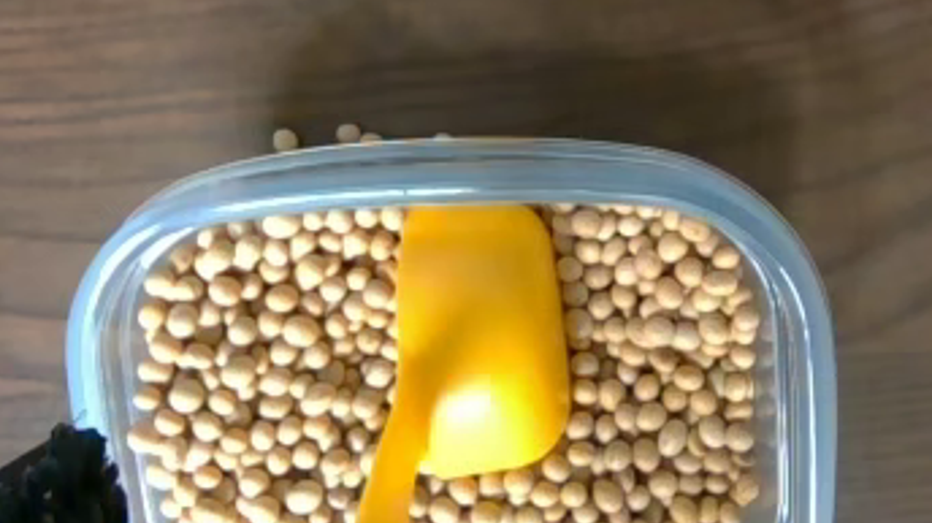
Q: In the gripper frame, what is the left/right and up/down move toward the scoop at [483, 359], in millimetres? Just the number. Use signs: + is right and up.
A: [-9, -40]
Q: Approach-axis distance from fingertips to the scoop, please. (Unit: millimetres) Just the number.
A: 75
